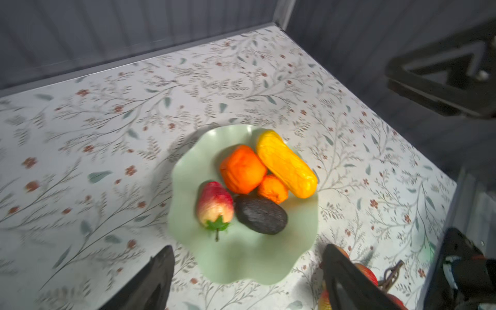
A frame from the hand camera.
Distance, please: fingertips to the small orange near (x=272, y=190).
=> 19.1 cm.
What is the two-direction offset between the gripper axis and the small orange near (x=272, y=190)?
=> 4.2 cm right / 8.6 cm down.
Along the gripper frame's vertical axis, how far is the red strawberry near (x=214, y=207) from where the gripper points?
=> 8.2 cm down.
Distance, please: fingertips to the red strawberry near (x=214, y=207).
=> 15.7 cm.
